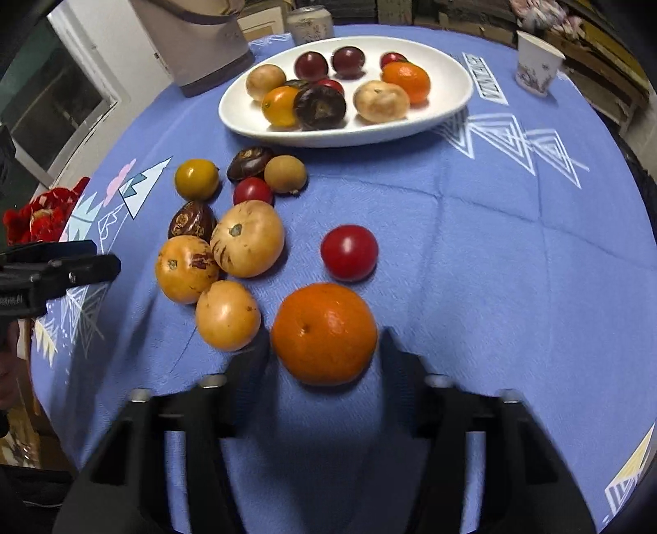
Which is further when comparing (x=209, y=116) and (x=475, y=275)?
(x=209, y=116)

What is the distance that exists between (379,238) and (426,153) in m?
0.09

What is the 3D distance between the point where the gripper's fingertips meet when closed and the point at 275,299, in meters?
0.04

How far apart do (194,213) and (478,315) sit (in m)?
0.20

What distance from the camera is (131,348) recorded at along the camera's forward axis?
154 millimetres

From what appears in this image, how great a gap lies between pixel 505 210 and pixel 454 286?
7.3 centimetres

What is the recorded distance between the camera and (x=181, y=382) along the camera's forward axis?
0.14m

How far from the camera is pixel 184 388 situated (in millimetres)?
134

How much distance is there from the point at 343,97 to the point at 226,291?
164 millimetres

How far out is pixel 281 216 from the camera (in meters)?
0.17

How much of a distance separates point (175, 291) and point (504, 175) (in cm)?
24.4

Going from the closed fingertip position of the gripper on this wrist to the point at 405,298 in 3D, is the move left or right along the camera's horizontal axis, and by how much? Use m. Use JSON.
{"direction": "right", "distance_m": 0.043}

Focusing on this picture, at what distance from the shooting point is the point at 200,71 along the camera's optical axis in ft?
0.94

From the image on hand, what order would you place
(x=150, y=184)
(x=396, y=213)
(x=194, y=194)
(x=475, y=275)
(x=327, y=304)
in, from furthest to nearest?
(x=150, y=184)
(x=194, y=194)
(x=396, y=213)
(x=475, y=275)
(x=327, y=304)

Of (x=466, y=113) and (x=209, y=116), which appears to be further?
(x=209, y=116)

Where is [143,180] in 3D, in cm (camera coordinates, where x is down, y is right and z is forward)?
(-11.3, -22.8, 24.2)

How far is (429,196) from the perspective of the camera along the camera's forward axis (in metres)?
0.15

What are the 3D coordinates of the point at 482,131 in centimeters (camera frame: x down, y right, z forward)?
(-12.5, 14.2, 16.9)

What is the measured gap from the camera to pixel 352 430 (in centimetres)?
11.0

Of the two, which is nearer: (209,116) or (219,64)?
(209,116)

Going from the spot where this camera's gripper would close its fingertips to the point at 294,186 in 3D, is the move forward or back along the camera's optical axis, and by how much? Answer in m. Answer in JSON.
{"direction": "forward", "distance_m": 0.035}

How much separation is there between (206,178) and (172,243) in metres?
0.07

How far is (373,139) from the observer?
153 millimetres

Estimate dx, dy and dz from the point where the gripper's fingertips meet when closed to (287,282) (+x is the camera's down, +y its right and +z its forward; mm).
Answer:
(-29, -23, 20)

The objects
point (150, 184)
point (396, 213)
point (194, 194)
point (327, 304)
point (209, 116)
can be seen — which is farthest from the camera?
point (209, 116)

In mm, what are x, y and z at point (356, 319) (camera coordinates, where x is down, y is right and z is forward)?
(20, 13, 101)

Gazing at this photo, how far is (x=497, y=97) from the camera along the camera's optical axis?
0.614 feet
